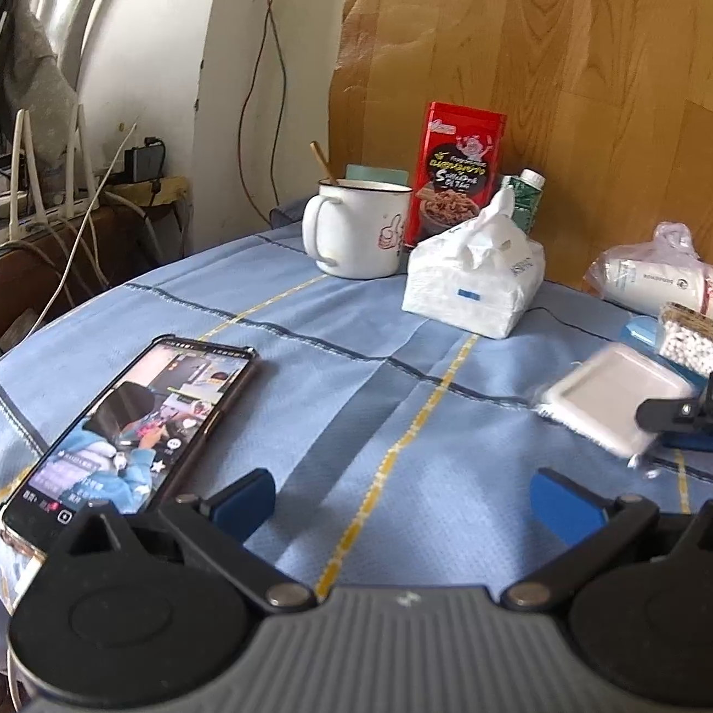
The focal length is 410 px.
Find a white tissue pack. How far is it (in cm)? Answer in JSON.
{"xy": [475, 279], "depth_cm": 28.4}
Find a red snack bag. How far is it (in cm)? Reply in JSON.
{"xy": [458, 170], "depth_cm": 41.0}
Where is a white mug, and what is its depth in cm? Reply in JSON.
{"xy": [355, 231], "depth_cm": 34.3}
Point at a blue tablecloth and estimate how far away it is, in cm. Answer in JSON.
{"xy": [375, 384], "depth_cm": 22.3}
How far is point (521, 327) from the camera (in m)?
0.32
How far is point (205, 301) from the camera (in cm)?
28.9
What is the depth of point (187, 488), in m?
0.15
